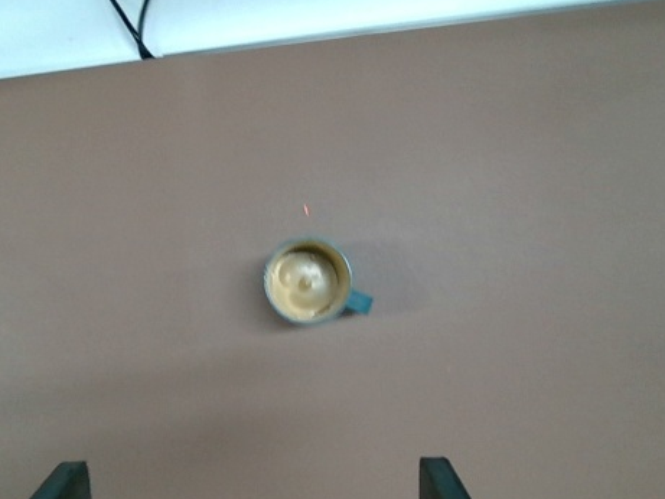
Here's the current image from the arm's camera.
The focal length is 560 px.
what is distance between the surface at column 296, row 231 and the surface at column 380, row 478
(in centimetres) -> About 28.1cm.
I'd like to know the distance between the surface at column 370, row 410 and the surface at column 416, row 69. (in centimetres) -> About 38.1cm.
What is the true 3D distance from the surface at column 39, row 56 to the surface at column 201, row 199? (in centimetres) -> About 24.9cm.
